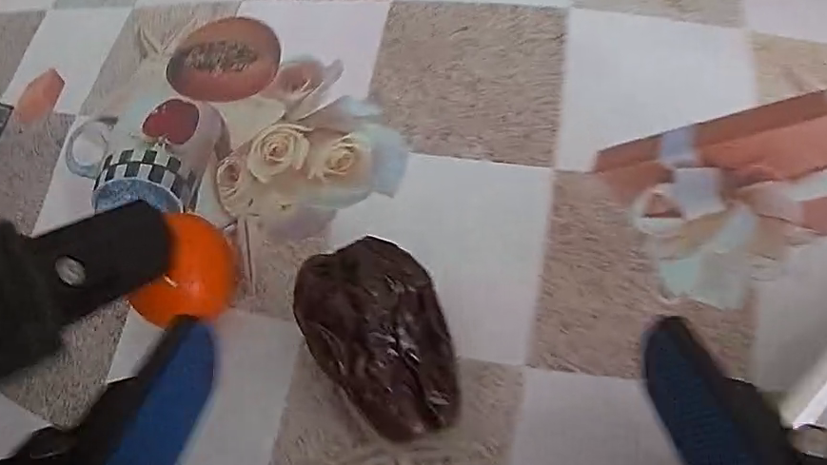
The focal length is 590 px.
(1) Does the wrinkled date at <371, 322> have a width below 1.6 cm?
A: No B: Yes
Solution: A
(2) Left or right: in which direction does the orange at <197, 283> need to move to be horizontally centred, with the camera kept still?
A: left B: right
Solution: B
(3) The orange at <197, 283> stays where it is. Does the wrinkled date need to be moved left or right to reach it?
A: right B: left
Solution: B
